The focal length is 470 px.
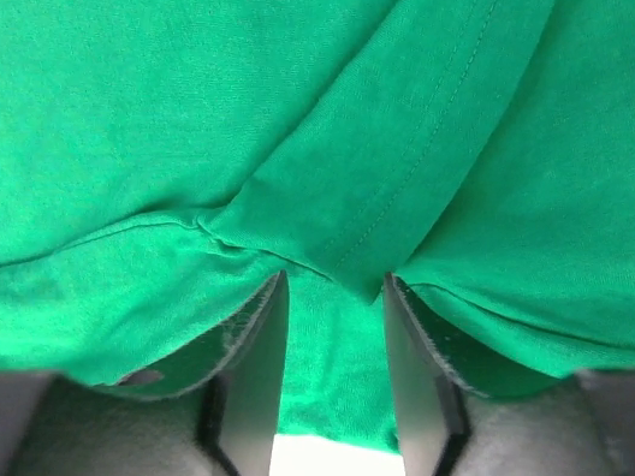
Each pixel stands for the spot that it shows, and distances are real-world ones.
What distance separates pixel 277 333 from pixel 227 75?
99mm

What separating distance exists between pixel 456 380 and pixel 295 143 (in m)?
0.12

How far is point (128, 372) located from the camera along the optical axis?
0.25 metres

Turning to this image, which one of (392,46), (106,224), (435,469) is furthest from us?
(106,224)

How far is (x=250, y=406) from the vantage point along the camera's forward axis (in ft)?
0.29

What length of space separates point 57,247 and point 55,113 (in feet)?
0.23

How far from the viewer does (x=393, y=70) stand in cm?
14.7

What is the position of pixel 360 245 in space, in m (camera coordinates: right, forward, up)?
(0.015, 0.168, -0.003)

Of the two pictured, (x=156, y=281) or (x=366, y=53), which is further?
(x=156, y=281)

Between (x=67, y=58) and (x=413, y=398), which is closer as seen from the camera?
(x=413, y=398)

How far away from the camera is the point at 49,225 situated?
23.4 cm

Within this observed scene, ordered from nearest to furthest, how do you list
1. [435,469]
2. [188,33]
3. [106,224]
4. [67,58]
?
[435,469] < [188,33] < [67,58] < [106,224]

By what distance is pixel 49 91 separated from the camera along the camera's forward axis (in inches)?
7.94

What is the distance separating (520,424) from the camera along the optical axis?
0.147 ft

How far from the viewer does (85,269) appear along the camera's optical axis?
0.771ft

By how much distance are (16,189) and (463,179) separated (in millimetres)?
210

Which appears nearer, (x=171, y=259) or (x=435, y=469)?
(x=435, y=469)

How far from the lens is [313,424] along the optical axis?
216 mm

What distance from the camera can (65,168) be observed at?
216 mm

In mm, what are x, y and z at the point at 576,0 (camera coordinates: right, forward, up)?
(71, 122, 65)

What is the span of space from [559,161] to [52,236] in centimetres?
22.7

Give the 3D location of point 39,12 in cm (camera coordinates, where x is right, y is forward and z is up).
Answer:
(-11.1, 18.7, 9.0)

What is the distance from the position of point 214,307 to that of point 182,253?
2.8 centimetres
